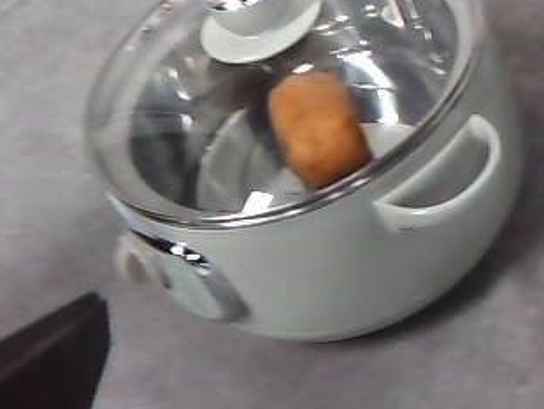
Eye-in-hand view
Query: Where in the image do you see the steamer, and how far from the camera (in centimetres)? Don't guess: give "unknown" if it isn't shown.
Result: x=411, y=265, 41.2 centimetres
